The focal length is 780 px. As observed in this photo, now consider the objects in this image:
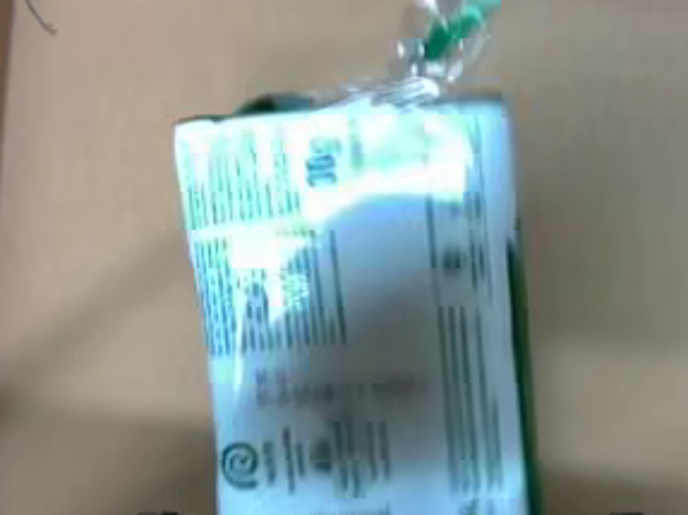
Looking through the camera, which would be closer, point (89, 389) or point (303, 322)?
point (303, 322)

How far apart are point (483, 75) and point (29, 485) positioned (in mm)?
129

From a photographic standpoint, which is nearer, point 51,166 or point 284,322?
point 284,322

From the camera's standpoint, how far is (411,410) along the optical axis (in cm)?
12.5

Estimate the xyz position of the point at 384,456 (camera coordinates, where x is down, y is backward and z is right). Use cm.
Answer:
(3.2, -12.5, 0.7)

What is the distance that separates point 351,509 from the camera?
0.126 metres

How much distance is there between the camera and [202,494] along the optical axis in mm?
163

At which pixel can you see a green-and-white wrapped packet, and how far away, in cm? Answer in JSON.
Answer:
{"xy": [365, 365], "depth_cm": 12.5}

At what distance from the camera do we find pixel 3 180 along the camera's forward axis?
0.550 feet

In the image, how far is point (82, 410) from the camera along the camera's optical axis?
0.166 metres

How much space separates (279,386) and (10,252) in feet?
0.250

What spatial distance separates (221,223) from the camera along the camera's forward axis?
0.419ft

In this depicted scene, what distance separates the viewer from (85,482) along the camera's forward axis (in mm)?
166

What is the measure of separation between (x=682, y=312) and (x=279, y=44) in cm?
9.8

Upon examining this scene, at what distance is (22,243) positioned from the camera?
0.550 feet

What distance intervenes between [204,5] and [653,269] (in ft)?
0.348

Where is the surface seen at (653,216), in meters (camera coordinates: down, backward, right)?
(-0.008, -0.153, 0.062)
